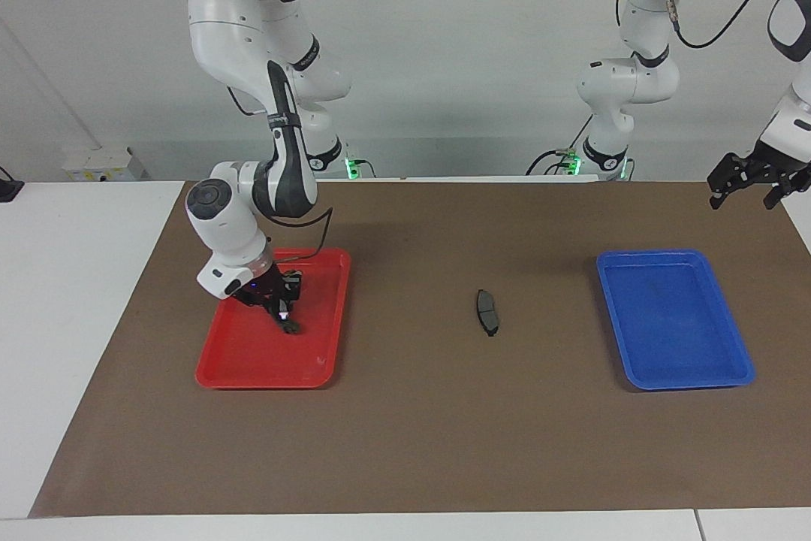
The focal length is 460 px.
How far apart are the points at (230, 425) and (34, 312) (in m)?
0.54
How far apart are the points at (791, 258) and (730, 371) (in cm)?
38.3
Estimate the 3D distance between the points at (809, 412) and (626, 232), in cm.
52.2
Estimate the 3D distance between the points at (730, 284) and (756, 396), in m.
0.27
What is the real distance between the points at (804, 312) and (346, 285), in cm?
101.9
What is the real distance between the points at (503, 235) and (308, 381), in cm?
55.7
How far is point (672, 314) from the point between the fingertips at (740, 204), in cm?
32.8
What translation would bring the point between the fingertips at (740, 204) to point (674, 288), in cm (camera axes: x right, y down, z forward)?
2.6, 15.0, 29.3
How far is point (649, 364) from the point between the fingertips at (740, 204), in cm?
36.1
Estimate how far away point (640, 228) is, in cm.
115.6
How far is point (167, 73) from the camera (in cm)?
161.3
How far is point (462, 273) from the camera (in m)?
1.07
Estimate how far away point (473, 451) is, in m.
0.84
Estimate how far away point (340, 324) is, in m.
0.97
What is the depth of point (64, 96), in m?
1.66
